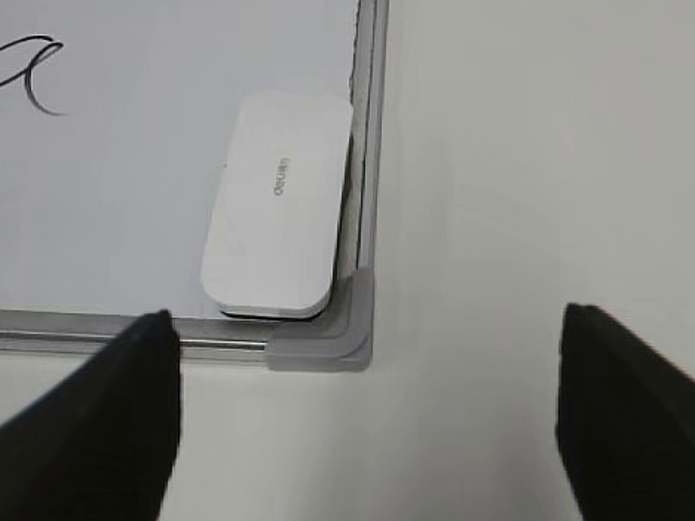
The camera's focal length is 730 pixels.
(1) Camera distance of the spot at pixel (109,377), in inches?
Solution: 4 inches
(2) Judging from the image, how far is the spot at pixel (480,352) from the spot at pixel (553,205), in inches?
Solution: 4 inches
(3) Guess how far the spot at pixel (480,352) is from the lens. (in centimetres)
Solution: 35 centimetres
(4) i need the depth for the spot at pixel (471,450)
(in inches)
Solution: 13 inches
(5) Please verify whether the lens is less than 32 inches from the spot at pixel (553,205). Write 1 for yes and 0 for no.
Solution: 1
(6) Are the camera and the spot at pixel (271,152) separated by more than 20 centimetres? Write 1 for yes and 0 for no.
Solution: 1
